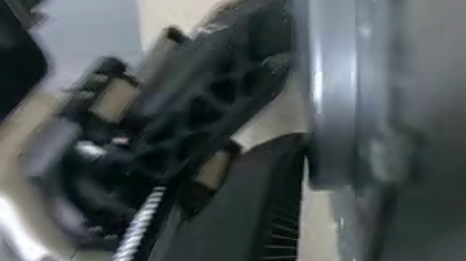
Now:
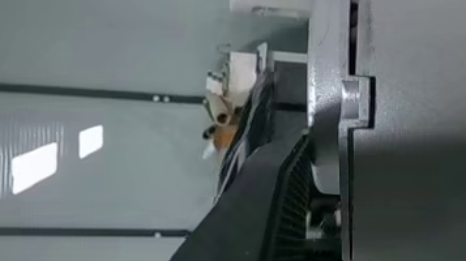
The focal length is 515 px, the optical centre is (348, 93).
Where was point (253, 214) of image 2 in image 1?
on the gripper
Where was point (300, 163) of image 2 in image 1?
on the gripper
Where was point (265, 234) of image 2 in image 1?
on the gripper
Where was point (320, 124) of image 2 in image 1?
on the gripper
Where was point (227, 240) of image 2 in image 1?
on the gripper
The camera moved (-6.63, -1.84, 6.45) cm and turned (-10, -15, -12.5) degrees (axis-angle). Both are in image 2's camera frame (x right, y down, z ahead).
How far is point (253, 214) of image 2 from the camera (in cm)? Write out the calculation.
In image 1: it moves with the camera, so can't triangulate
Estimated depth ≈ 6.9 cm
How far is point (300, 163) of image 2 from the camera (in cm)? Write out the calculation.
In image 1: it moves with the camera, so can't triangulate
Estimated depth ≈ 8.6 cm
